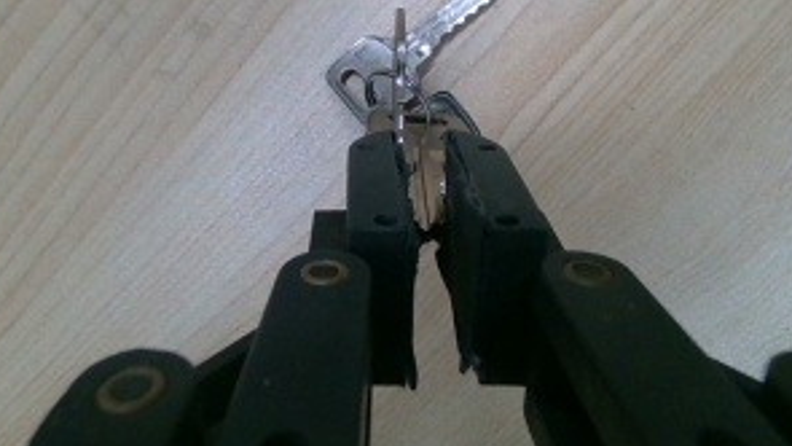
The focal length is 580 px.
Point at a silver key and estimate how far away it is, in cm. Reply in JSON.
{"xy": [361, 73], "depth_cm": 15.7}
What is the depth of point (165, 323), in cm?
16.4
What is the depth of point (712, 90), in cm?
14.8
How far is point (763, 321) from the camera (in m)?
0.145
